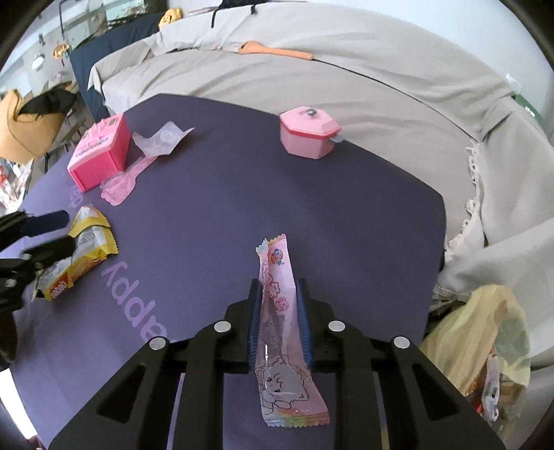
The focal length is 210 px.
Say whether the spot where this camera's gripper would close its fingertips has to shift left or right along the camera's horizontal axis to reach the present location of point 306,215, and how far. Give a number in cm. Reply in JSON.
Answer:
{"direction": "right", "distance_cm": 2.3}

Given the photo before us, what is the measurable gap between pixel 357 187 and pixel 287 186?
2.79 inches

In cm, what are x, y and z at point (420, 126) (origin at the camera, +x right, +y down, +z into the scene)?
(32.3, -24.0, 35.9)

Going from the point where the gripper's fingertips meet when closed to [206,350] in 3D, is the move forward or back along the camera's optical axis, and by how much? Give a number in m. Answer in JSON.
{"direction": "back", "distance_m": 0.065}

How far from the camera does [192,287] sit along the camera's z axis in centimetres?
13.7

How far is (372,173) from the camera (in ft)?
0.706

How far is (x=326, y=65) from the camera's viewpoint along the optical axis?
1.846 ft

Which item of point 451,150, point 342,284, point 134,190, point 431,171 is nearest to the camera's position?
point 342,284

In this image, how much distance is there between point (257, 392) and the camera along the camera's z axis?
0.101m

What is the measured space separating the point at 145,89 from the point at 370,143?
847 millimetres

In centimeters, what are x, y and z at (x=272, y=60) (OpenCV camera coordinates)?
(-1.8, -59.6, 56.2)

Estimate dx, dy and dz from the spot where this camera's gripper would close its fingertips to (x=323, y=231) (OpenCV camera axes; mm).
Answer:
(35, -38, 39)

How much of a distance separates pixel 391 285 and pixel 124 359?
20.3 cm

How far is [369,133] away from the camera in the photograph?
1.058 feet

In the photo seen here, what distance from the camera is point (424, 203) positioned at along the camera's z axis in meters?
0.197

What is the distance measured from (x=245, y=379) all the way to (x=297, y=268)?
3.28 inches

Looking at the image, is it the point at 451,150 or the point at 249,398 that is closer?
the point at 249,398

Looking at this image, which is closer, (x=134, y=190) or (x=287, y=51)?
(x=134, y=190)

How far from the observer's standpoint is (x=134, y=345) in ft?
0.354

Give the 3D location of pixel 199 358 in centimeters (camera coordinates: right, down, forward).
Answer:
(-2.6, 4.3, 6.0)

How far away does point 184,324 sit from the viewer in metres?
0.122

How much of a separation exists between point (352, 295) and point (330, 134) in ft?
0.517

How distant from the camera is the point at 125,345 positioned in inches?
4.19

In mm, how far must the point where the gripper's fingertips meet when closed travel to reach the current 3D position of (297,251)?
38

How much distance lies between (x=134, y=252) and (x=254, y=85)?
1.539 feet

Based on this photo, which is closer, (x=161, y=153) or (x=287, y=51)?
(x=161, y=153)

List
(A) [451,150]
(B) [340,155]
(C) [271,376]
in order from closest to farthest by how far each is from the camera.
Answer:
1. (C) [271,376]
2. (B) [340,155]
3. (A) [451,150]
